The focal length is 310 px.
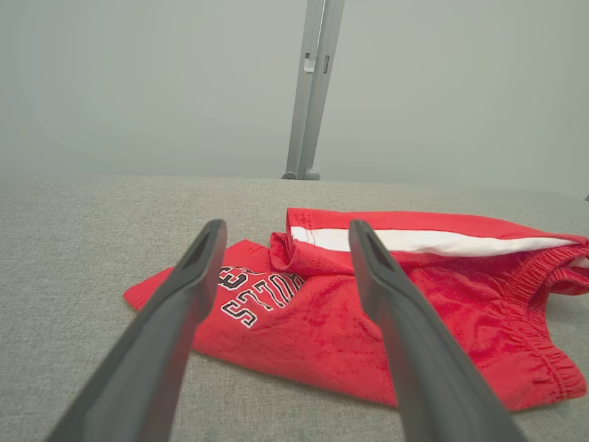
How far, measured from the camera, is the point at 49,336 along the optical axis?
185 mm

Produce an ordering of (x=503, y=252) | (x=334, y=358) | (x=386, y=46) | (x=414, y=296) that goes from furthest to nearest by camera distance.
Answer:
1. (x=386, y=46)
2. (x=503, y=252)
3. (x=334, y=358)
4. (x=414, y=296)

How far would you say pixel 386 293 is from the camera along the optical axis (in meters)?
0.08

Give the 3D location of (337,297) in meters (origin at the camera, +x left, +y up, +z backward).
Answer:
(-0.026, -0.047, -0.195)

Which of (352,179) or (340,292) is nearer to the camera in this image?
(340,292)

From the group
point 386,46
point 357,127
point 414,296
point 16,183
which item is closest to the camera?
point 414,296

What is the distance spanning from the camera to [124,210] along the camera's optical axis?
12.03 inches

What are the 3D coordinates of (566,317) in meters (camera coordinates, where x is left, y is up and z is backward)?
(-0.236, -0.084, -0.271)

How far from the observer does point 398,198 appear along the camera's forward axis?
1.406ft

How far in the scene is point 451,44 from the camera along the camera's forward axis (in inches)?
26.20

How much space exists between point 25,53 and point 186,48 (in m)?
0.29

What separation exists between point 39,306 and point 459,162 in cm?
92.4

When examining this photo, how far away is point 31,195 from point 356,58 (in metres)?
0.62

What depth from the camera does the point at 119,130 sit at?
2.027 feet

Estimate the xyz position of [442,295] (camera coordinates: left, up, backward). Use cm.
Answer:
(-10.8, -5.5, -23.2)

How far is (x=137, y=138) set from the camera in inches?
24.95

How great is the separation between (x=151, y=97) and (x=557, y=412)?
712 millimetres

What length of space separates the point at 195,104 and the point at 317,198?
1.292 feet

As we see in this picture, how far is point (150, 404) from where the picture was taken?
5.8cm

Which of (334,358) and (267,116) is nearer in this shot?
(334,358)

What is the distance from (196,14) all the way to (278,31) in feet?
0.51

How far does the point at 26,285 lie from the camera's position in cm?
21.1

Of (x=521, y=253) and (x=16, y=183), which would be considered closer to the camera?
(x=521, y=253)
